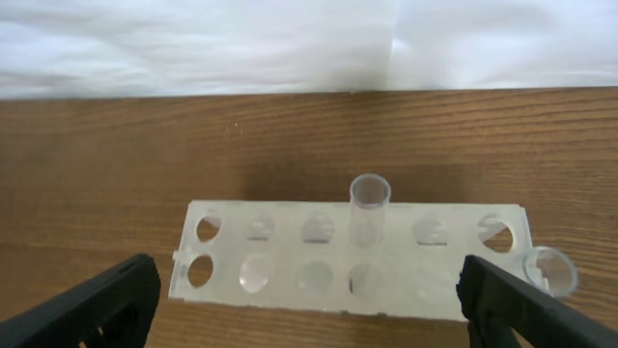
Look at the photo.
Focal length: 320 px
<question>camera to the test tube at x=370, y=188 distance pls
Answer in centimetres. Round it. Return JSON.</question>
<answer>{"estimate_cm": 17}</answer>
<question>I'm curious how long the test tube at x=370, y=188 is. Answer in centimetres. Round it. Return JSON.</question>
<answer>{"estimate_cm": 4}</answer>
